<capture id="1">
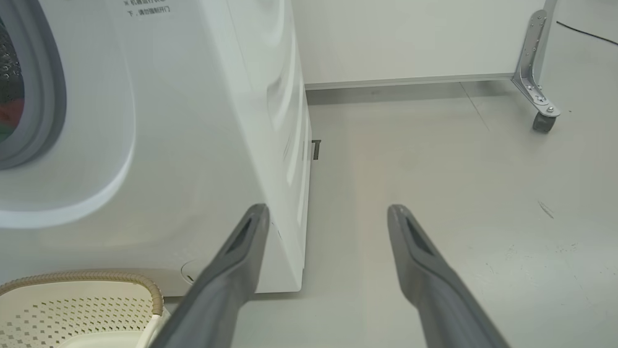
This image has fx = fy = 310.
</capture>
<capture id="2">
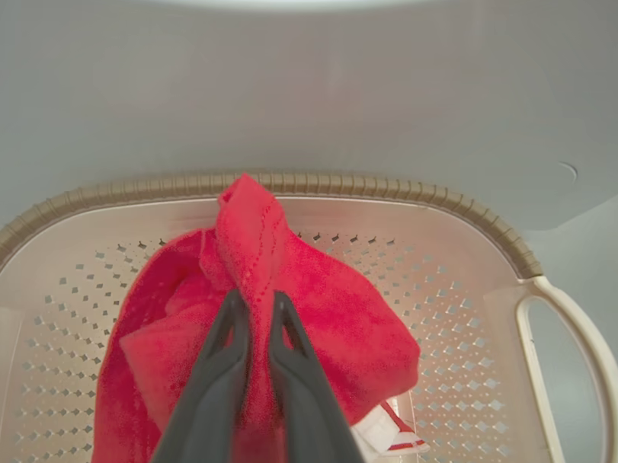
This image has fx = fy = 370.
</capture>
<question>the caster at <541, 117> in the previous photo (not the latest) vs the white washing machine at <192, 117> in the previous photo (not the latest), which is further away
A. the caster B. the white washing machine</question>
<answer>A.</answer>
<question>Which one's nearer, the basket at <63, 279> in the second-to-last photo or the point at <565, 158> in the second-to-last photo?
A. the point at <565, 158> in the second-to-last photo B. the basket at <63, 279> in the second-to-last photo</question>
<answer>B.</answer>
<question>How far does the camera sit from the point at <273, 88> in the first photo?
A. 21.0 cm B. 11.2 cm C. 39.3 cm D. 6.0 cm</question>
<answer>C.</answer>
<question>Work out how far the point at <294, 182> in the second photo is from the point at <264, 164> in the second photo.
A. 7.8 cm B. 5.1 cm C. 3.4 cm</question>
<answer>C.</answer>
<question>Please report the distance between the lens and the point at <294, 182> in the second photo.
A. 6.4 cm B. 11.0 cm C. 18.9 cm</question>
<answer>C.</answer>
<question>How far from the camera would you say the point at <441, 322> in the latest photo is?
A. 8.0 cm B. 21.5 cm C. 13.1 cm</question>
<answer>B.</answer>
